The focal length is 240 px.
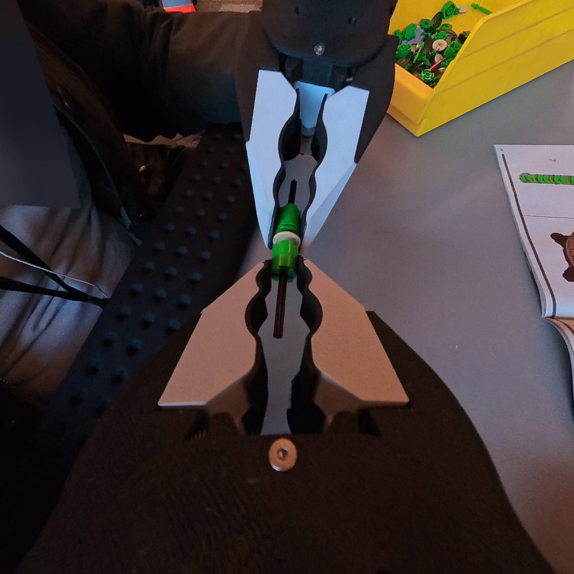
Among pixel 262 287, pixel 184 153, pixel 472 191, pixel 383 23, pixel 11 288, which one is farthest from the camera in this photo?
pixel 184 153

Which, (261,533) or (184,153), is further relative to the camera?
(184,153)

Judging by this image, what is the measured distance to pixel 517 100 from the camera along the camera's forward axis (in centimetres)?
28.7

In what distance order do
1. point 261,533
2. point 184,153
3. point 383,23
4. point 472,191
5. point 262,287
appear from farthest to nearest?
1. point 184,153
2. point 472,191
3. point 383,23
4. point 262,287
5. point 261,533

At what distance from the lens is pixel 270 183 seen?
14.9cm

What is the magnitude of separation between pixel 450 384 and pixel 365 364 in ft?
0.49

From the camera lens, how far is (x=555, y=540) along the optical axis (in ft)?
0.47

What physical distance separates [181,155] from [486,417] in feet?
1.59

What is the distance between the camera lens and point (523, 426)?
165 mm

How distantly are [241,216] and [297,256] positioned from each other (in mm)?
109

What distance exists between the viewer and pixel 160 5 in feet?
5.36

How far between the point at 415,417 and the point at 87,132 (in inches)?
11.07

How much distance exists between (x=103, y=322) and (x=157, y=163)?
29.5cm

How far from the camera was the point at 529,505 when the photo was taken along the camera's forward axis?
5.89 inches

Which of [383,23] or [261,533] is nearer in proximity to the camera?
[261,533]

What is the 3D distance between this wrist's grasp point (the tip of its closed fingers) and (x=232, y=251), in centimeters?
8.3

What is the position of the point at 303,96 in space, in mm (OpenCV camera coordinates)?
(12, -130, 164)

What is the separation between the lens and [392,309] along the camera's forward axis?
204mm

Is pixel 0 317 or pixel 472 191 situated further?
pixel 472 191

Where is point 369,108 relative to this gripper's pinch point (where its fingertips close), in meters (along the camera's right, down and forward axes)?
(0.050, -0.093, -0.011)

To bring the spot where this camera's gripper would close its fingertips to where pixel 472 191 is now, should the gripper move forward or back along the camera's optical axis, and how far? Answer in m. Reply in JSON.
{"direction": "forward", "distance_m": 0.090}

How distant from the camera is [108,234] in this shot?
0.29 m

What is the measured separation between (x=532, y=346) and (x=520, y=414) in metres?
0.05

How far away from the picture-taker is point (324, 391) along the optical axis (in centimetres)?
6.9

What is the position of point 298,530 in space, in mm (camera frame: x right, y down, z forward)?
(2, 41, 41)

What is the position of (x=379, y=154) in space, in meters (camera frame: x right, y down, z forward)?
(0.105, -0.150, 0.272)

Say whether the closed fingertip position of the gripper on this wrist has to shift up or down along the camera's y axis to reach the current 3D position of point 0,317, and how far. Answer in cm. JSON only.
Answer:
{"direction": "down", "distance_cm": 3.9}
